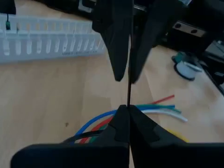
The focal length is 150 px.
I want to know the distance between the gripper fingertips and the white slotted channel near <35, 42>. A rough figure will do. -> About 19 centimeters.
